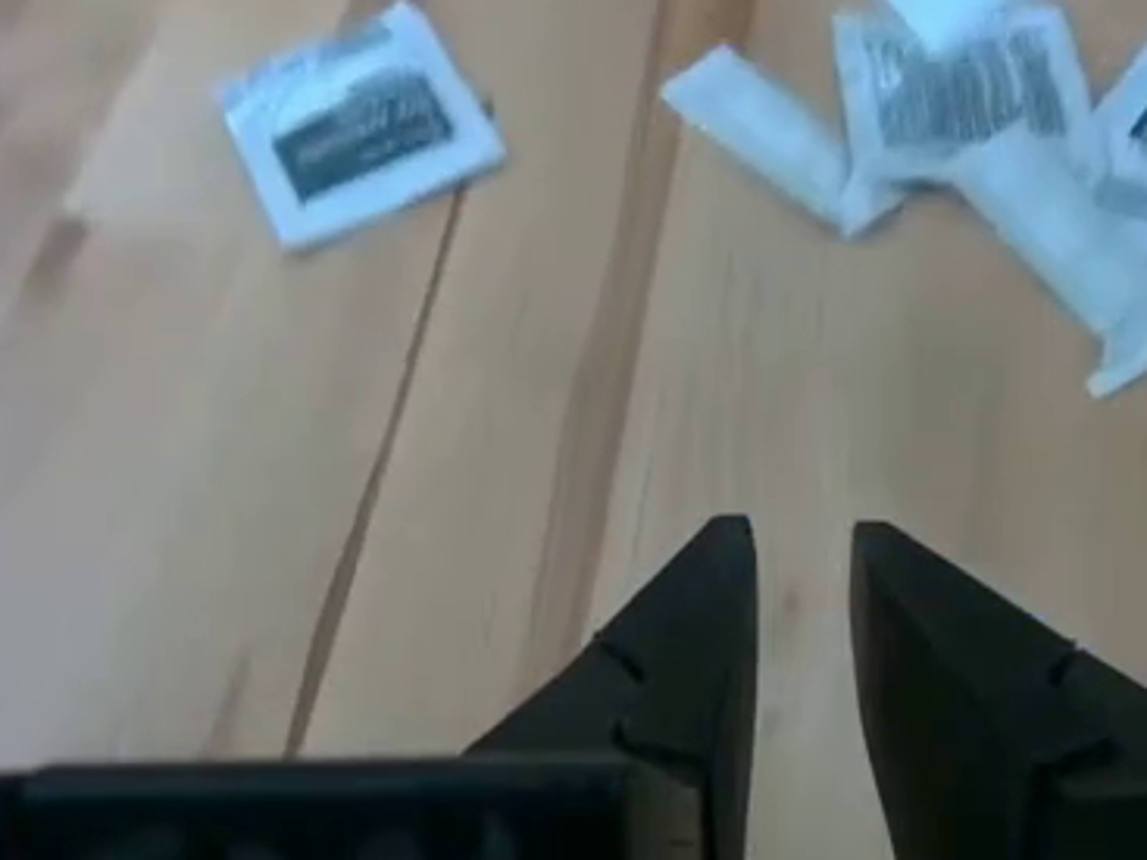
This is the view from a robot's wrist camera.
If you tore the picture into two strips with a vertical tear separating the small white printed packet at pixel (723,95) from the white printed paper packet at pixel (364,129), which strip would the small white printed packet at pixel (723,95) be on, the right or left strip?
right
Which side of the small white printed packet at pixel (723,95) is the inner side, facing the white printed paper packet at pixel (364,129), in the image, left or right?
left
